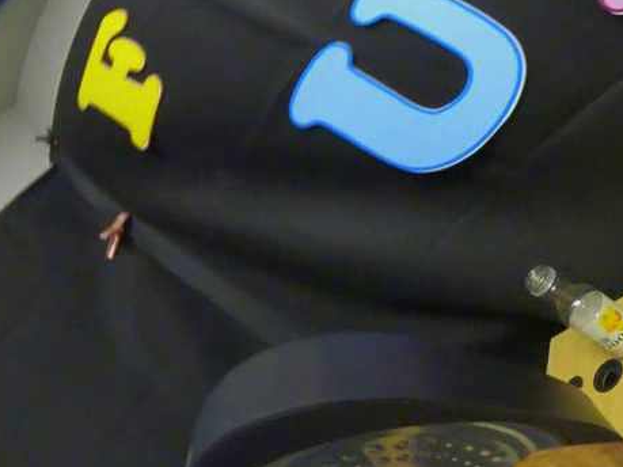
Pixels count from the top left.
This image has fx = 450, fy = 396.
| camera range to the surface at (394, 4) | 0.52 m |
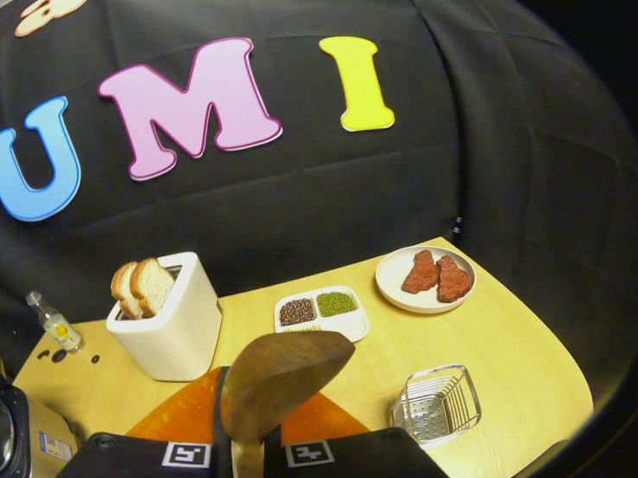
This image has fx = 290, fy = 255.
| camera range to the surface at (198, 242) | 0.60 m |
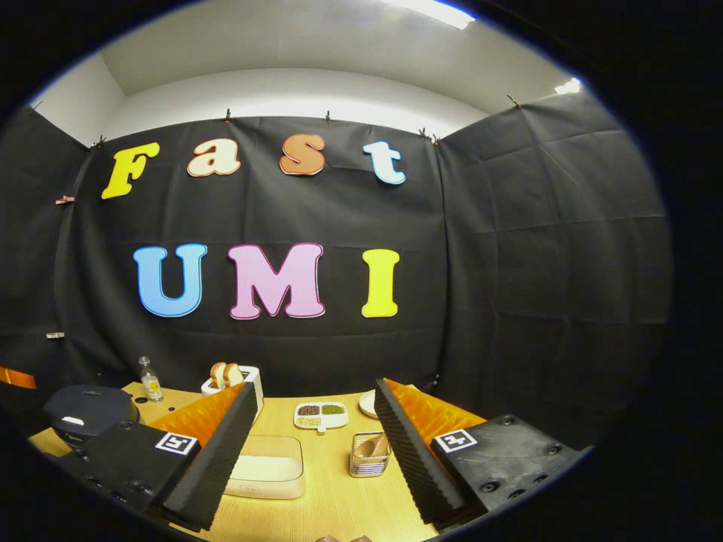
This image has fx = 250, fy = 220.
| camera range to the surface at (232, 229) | 0.82 m |
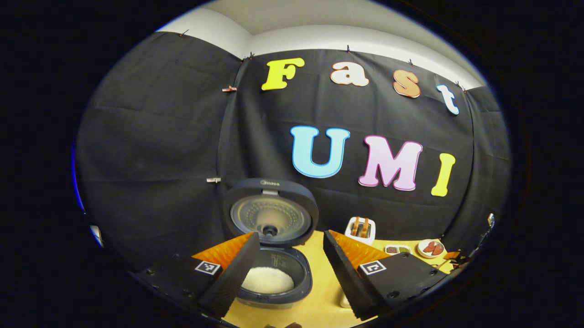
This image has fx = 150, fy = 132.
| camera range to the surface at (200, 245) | 0.71 m |
